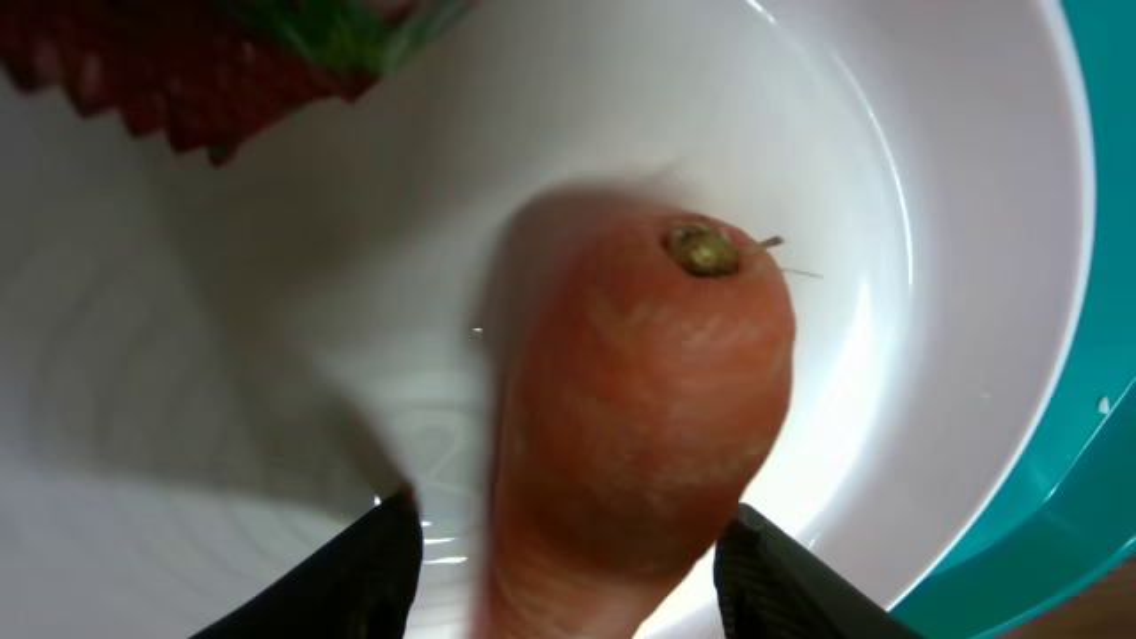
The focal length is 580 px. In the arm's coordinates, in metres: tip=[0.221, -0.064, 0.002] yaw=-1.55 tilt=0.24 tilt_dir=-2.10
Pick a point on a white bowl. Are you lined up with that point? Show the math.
White bowl: at (242, 336)
Going straight down, the gripper lands at: (553, 479)
Offset right in the image ~ -0.041 m
Offset up in the image ~ 0.037 m
Image right, in the arm's axes = (cos(yaw), sin(yaw)) = (cos(-1.55), sin(-1.55)) = (0.021, -1.000)
Image up, in the arm's axes = (-sin(yaw), cos(yaw)) = (1.000, 0.021)
Move = offset right * image right + offset up * image up = -0.041 * (0.021, -1.000) + 0.037 * (1.000, 0.021) = (0.036, 0.042) m
New position = tip + move = (0.221, -0.064) + (0.036, 0.042) = (0.257, -0.022) m
Length of the move = sqrt(0.036**2 + 0.042**2) = 0.055 m
Lined up (within 0.02 m)? 0.055 >= 0.02, so no
